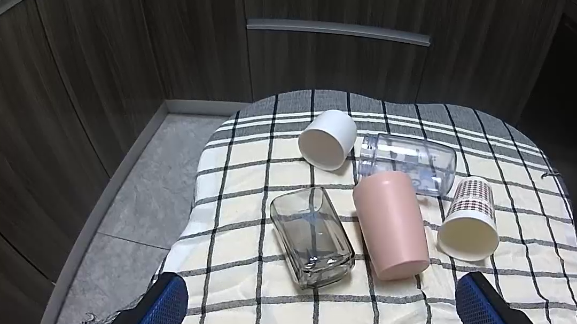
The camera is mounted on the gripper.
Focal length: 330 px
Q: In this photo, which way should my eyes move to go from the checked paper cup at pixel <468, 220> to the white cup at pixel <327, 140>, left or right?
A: Left.
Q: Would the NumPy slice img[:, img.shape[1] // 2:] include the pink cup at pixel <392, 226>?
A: Yes.
